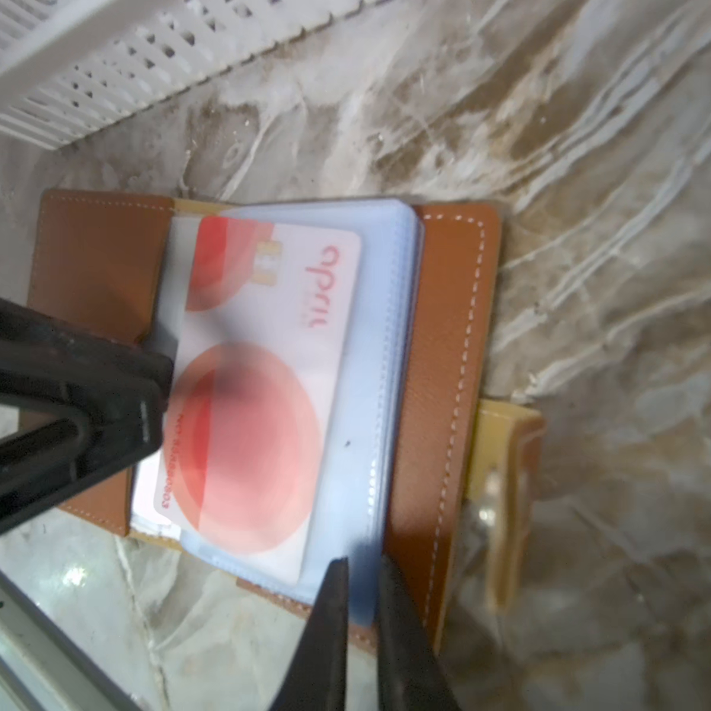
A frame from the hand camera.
[request] After flipping this image so top swaps with bottom, is the white basket at (x=37, y=67) on the left or right?
[reply] left
[request] In which direction, left or right, would the white basket at (x=37, y=67) travel across the frame if it were taken away from the middle?
[reply] left
